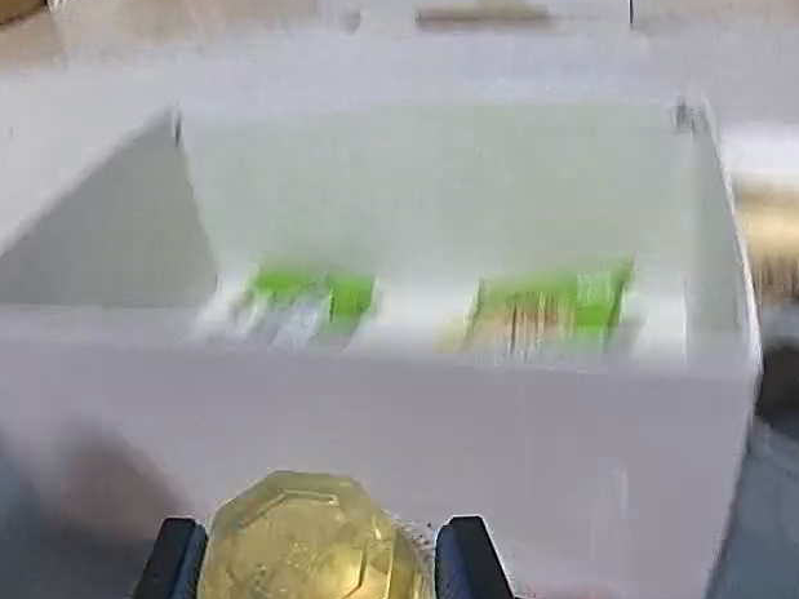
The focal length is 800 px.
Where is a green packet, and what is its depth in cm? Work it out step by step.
Position in the image: (540, 310)
Edge pixels: (468, 322), (622, 301)
Apparent size = sqrt((622 - 468)**2 + (322 - 301)**2) = 155 px
Actual size ~ 7.1 cm
Depth = focal length * actual size / apparent size = 800 * 7.1 / 155 = 36.6 cm
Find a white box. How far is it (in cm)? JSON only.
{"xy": [598, 467], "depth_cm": 21.6}
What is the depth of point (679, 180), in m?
0.351
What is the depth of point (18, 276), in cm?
32.5
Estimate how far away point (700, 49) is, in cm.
42.0
